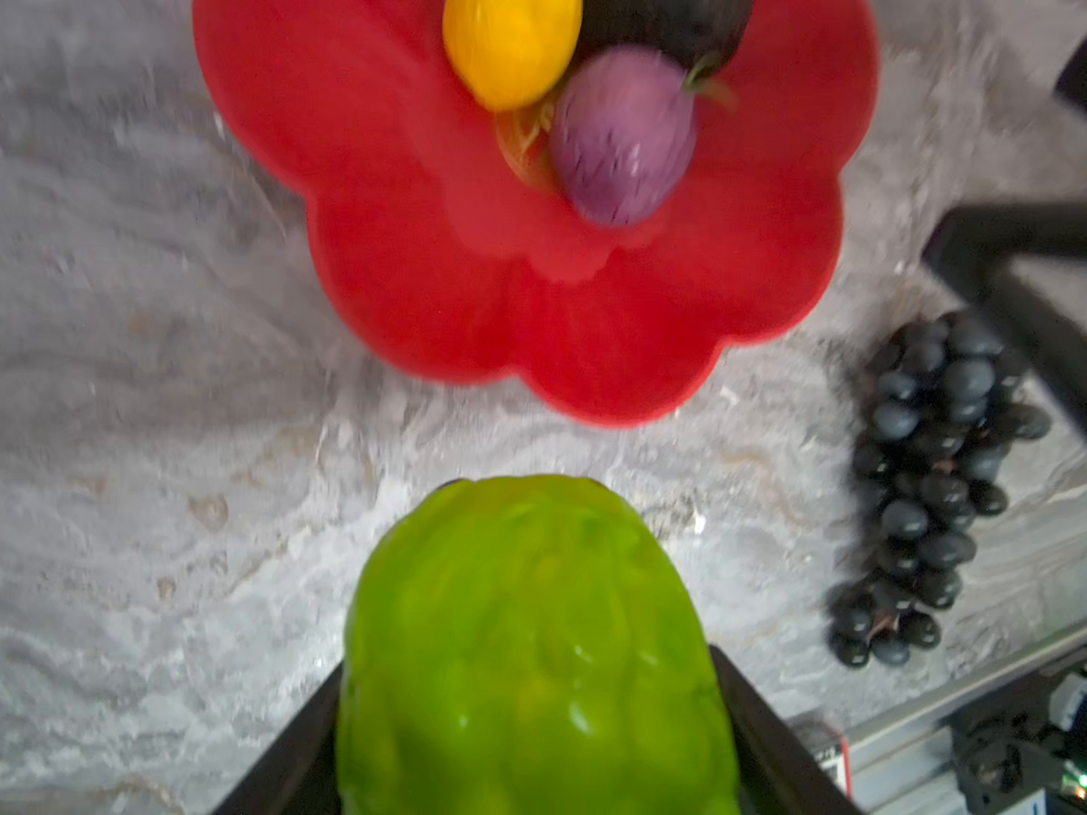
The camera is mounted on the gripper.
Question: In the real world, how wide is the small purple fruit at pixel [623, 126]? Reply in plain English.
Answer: The breadth of the small purple fruit at pixel [623, 126] is about 5.5 centimetres.

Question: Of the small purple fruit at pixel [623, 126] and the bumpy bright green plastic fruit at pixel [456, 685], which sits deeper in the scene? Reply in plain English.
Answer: For the small purple fruit at pixel [623, 126] versus the bumpy bright green plastic fruit at pixel [456, 685], the deeper object is the small purple fruit.

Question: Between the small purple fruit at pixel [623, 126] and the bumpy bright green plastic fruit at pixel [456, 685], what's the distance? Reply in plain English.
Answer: The distance from the small purple fruit at pixel [623, 126] to the bumpy bright green plastic fruit at pixel [456, 685] is 17.7 centimetres.

